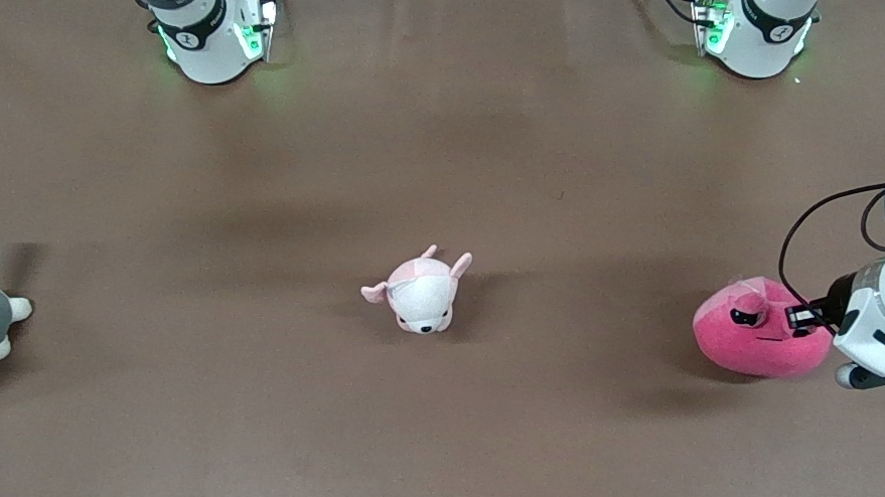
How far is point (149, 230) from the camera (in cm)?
119.0
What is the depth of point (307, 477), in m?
1.030
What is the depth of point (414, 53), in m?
1.300
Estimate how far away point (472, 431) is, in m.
1.053
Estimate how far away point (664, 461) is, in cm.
102.8
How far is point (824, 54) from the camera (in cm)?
128.9
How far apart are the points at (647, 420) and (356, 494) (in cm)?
47.0
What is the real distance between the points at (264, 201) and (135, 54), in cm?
44.0
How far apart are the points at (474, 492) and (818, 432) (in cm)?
54.6
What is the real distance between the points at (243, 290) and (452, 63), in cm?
58.3
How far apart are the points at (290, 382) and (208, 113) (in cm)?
56.3
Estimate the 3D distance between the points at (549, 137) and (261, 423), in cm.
71.0
